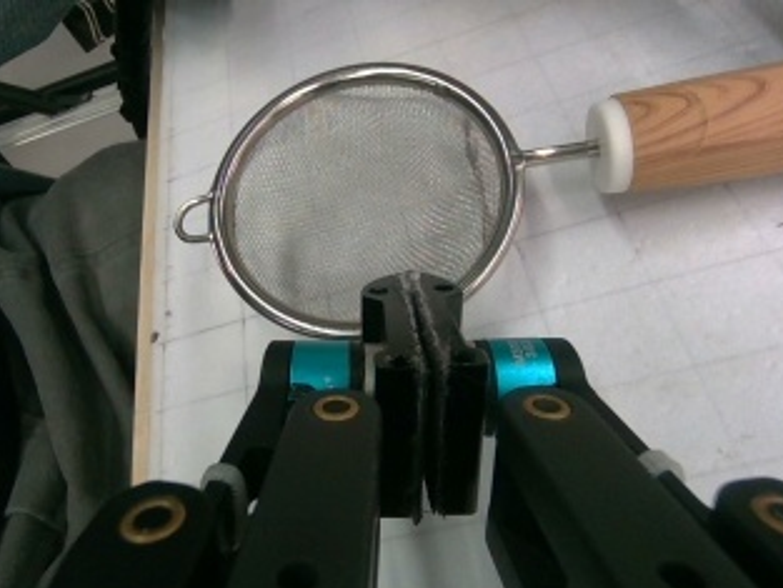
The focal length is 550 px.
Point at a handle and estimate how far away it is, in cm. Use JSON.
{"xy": [779, 118], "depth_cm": 10.7}
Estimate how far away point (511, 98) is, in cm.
15.2
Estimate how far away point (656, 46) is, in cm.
14.6
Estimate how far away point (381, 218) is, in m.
0.145
